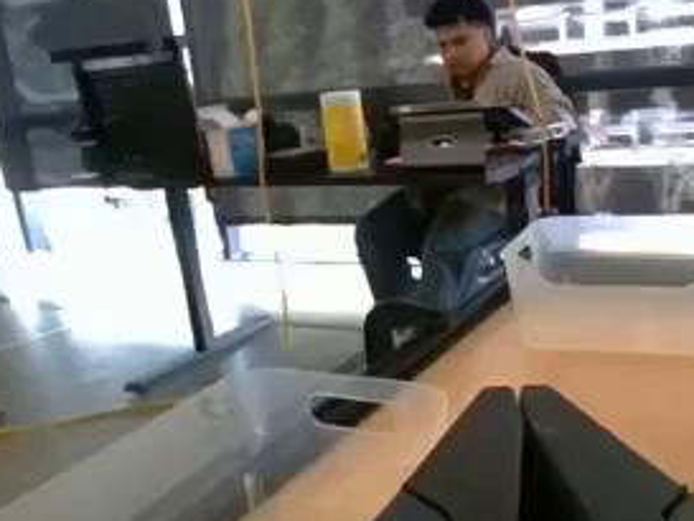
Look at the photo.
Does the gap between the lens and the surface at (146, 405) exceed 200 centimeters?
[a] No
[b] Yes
b
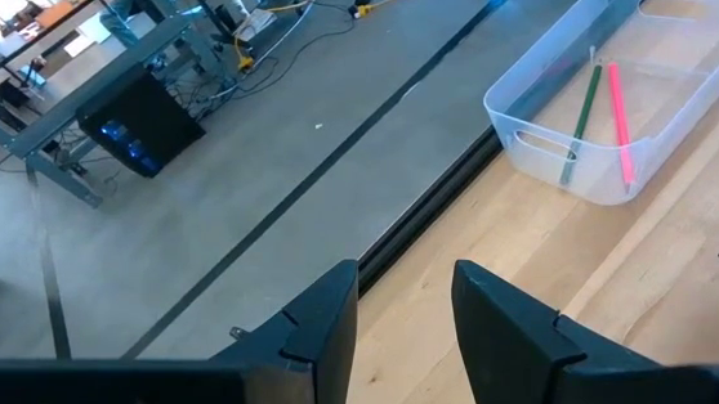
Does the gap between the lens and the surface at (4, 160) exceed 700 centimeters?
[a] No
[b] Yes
a
